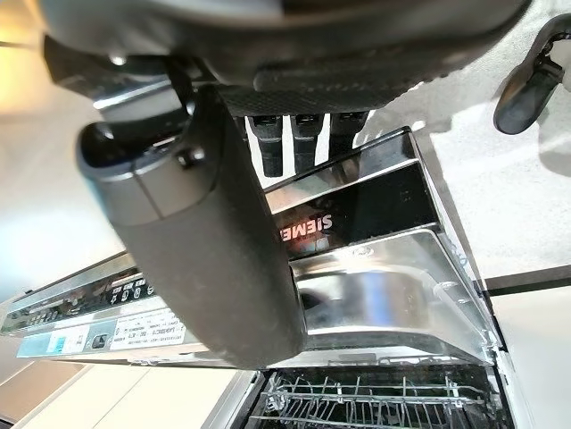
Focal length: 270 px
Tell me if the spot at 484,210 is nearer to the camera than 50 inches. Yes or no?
Yes
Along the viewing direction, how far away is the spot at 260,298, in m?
~0.071 metres
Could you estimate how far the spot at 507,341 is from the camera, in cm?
~52.5 centimetres
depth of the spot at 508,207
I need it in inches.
~25.0 inches
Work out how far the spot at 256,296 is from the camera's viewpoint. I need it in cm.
~7.0 centimetres
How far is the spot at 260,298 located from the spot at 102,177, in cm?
~4.4 centimetres
